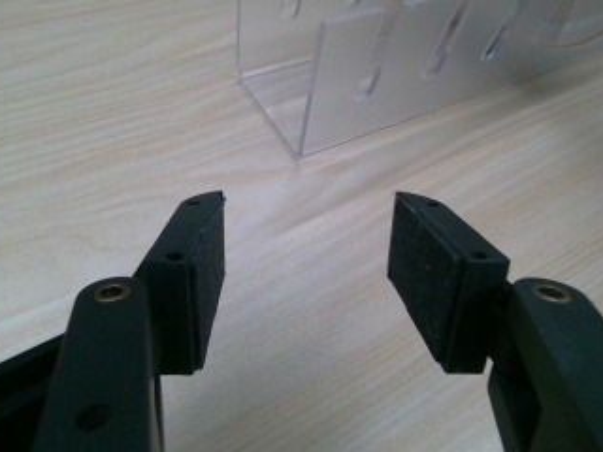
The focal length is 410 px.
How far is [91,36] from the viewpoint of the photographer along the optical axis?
22.4 centimetres

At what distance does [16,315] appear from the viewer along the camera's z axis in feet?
0.45

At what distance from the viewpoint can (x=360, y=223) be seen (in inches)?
7.02

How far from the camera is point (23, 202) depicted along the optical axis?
162 millimetres

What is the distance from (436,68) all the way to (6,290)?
0.657 ft

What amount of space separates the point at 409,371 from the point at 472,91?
6.30 inches

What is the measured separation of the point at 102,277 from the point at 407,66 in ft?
0.50

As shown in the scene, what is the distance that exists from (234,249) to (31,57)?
15.9 centimetres

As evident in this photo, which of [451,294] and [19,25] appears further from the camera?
[19,25]

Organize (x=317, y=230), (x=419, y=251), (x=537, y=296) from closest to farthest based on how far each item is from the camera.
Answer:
(x=537, y=296) < (x=419, y=251) < (x=317, y=230)

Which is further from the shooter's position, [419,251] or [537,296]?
[419,251]

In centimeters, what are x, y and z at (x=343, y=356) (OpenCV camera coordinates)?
(1.5, 4.6, 14.5)

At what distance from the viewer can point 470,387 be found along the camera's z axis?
146 mm

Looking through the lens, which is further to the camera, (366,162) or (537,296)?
(366,162)

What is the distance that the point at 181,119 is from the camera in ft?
0.65

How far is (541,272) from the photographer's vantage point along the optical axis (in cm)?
17.6

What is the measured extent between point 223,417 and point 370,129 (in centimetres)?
14.5

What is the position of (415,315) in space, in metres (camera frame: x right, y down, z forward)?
(0.027, 0.021, 0.098)

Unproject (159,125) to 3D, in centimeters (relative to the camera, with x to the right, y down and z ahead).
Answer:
(-6.9, -4.9, 19.4)

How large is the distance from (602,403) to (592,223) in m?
0.18

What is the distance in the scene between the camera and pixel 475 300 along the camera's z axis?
0.08 m

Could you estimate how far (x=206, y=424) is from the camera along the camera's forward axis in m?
0.13

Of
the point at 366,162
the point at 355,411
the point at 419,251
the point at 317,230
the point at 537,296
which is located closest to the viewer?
the point at 537,296
